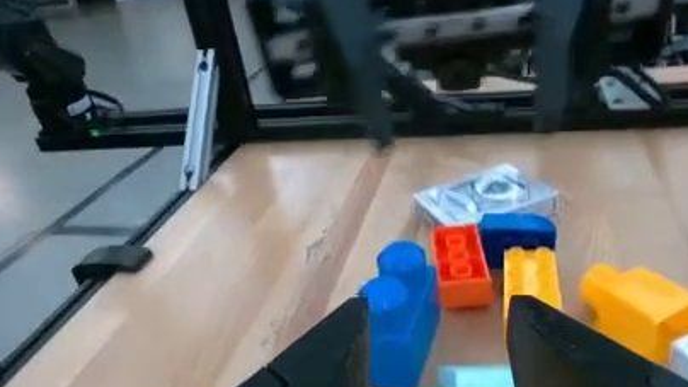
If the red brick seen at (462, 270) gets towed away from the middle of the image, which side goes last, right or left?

left

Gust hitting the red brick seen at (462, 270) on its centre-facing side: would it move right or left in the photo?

right

